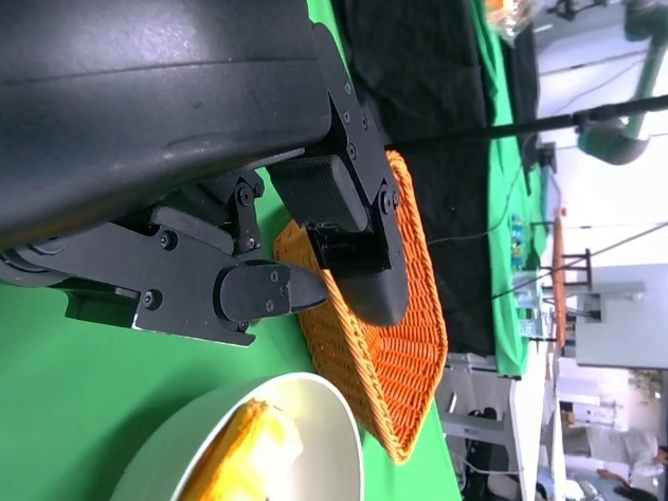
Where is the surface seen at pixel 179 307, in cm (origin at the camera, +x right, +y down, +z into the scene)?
(-3.4, 1.3, 9.3)

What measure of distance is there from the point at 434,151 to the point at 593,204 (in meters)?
1.37

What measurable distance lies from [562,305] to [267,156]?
1.23 metres

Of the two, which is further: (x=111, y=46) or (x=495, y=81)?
(x=495, y=81)

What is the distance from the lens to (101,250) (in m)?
0.08

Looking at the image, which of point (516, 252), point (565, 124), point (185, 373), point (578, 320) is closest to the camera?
point (185, 373)

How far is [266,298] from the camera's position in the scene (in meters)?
0.12

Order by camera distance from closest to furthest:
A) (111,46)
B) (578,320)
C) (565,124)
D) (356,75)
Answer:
(111,46) < (565,124) < (356,75) < (578,320)

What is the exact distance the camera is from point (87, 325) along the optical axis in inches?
9.89

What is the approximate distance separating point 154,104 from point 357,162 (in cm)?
6.4

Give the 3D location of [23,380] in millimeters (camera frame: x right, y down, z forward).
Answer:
(-167, 70, 223)

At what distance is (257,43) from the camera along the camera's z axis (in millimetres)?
72

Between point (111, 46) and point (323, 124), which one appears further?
point (323, 124)

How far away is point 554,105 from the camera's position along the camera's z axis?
1.68 meters

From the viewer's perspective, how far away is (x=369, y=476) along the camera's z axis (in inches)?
20.32

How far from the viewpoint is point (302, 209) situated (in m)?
0.12

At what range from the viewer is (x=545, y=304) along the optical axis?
3.498 ft

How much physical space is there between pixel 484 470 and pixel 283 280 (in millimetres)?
2006

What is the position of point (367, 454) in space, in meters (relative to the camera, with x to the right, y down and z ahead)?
(0.042, 0.254, 0.513)

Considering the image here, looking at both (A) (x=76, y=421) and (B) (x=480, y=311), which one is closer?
(A) (x=76, y=421)

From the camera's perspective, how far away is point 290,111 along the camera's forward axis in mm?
79

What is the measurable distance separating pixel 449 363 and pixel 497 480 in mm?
970

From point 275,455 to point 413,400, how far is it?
31.4cm
